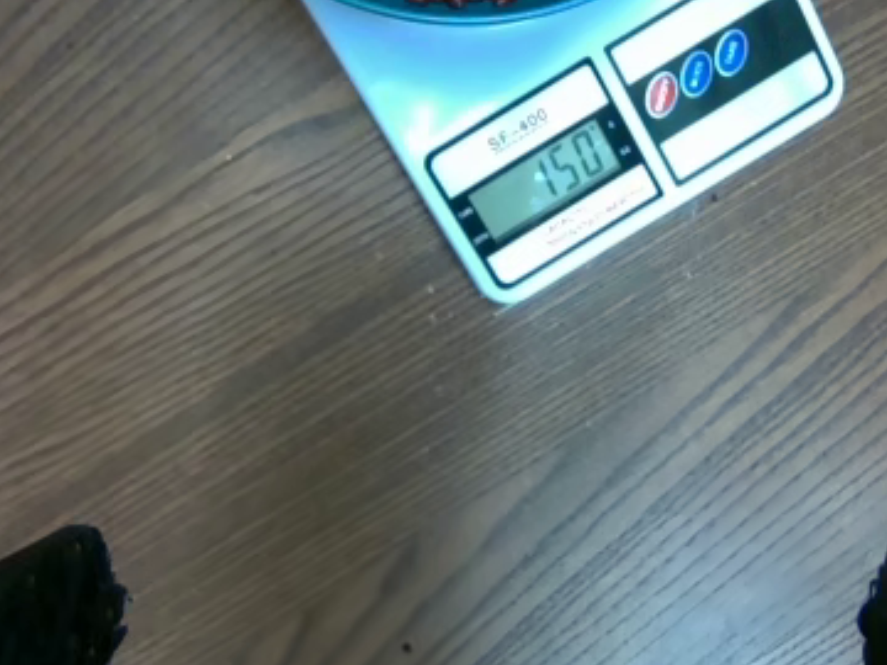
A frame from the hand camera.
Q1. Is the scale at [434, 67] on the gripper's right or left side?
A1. Left.

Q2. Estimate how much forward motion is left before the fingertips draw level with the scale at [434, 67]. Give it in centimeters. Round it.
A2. ~21 cm.

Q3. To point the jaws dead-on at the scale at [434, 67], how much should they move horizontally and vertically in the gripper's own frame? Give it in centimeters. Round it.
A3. Left 3 cm, up 2 cm.

